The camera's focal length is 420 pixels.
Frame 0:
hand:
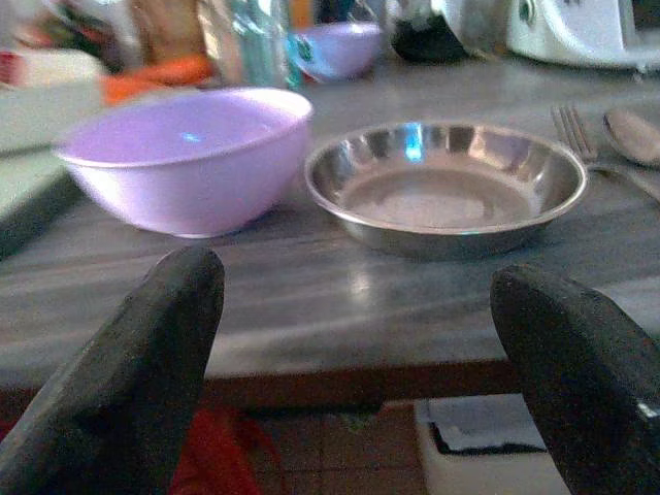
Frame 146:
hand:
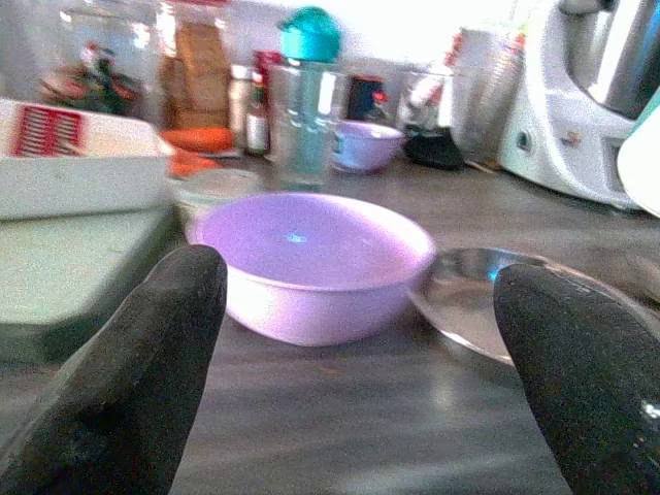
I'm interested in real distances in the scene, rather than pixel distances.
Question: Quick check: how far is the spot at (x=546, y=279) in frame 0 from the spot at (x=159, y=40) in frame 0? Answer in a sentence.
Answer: That's roughly 72.4cm.

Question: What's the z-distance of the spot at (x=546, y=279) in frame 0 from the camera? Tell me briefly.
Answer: 8.8cm.

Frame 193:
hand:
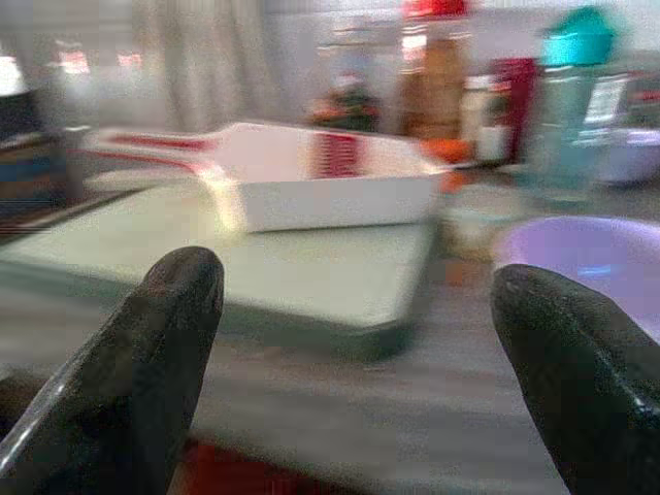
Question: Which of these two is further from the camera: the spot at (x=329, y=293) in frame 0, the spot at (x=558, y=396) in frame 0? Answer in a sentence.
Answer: The spot at (x=329, y=293) in frame 0 lies farther out.

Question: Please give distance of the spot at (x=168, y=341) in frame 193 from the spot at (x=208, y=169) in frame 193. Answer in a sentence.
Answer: I'd say 34.0cm.

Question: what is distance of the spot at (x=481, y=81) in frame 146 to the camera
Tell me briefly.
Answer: Looks like 77.7cm.

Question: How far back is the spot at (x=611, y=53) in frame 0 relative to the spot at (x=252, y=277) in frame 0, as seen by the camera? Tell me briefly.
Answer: Something like 24.2cm.

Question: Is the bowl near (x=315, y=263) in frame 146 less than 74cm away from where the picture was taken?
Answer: yes

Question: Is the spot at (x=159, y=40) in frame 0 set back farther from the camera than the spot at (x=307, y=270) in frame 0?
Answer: yes

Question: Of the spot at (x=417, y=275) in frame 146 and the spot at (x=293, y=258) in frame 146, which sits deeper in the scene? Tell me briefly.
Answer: The spot at (x=293, y=258) in frame 146, by depth.

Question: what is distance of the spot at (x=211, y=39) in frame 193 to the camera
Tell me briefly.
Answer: Approximately 82.3cm.

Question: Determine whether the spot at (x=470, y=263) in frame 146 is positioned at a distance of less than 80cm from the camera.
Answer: yes

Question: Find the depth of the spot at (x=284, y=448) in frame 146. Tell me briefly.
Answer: Depth: 19.4cm.

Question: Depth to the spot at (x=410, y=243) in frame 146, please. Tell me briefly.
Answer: Somewhere near 28.1cm.

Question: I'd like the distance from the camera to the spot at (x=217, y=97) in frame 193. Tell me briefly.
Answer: 86.6cm or so.

